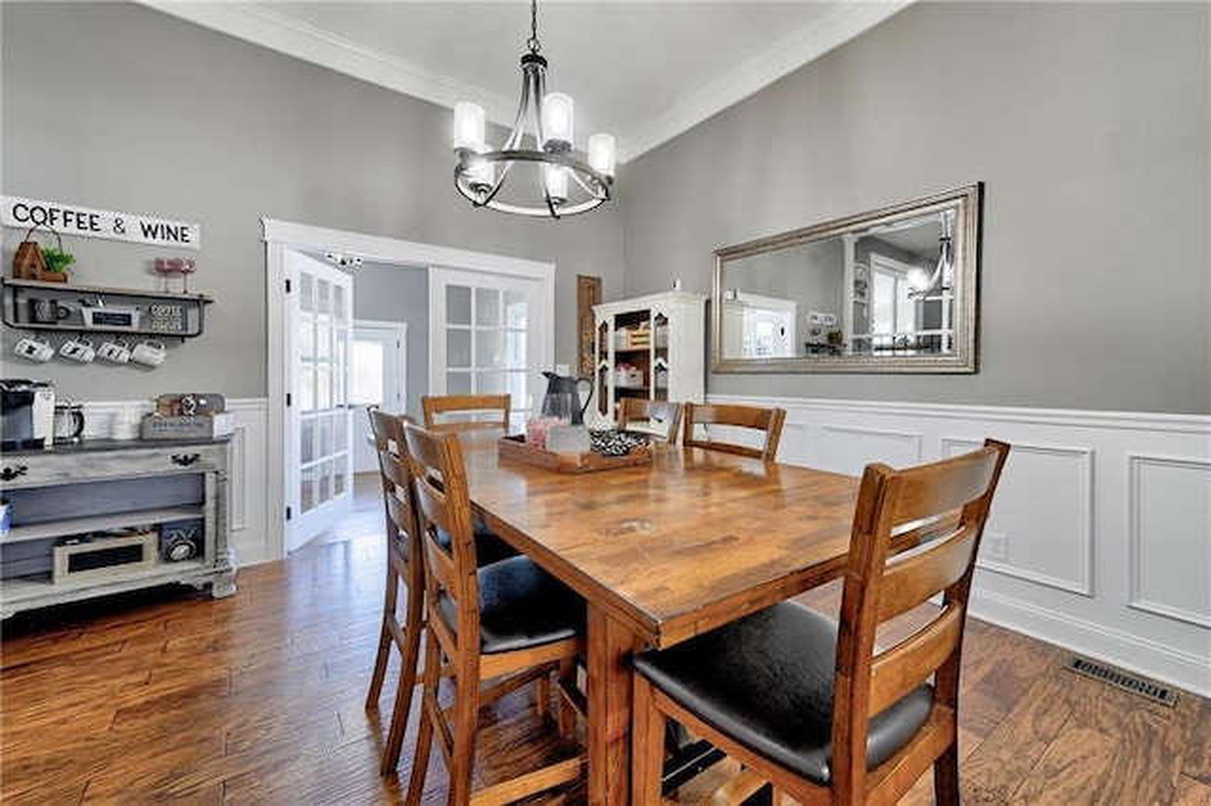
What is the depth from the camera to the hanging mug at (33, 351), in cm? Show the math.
Edges: (16, 344), (54, 354)
Physical size across the line of sight ≈ 19.0 cm
Size in the image = √((54 − 16)² + (354 − 344)²) = 39 px
Focal length ≈ 520 px
Depth = focal length × physical size ÷ size in the image = 520 × 19.0 ÷ 39 = 253.3 cm
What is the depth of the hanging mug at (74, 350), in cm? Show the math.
Edges: (59, 347), (95, 357)
Physical size across the line of sight ≈ 18.5 cm
Size in the image = √((95 − 59)² + (357 − 347)²) = 37 px
Depth = focal length × physical size ÷ size in the image = 520 × 18.5 ÷ 37 = 260.0 cm
